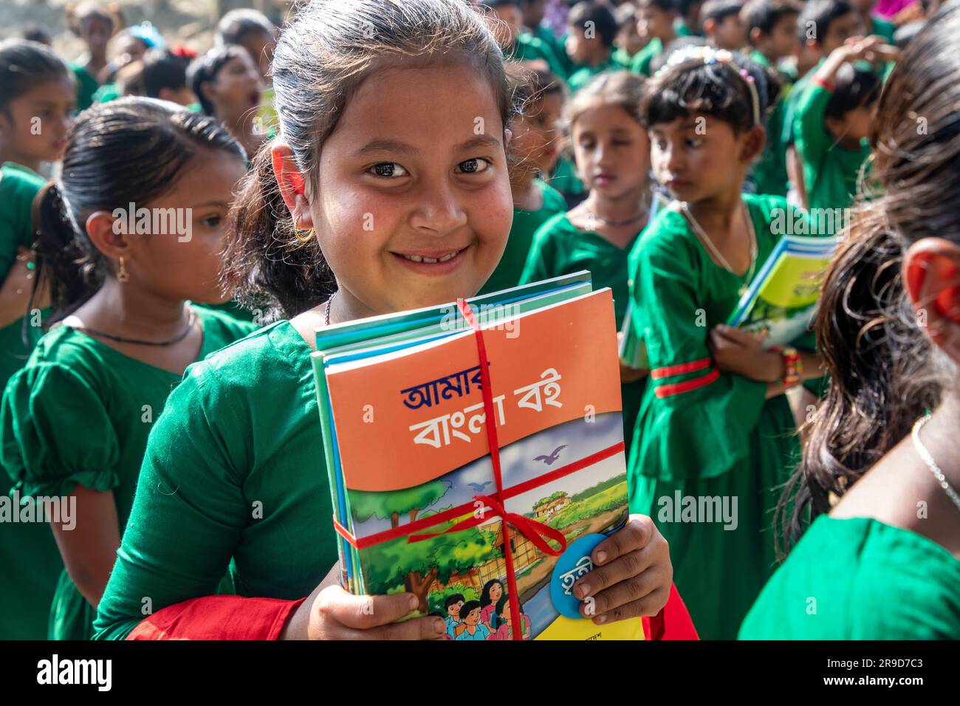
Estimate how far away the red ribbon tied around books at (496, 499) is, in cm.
91.8
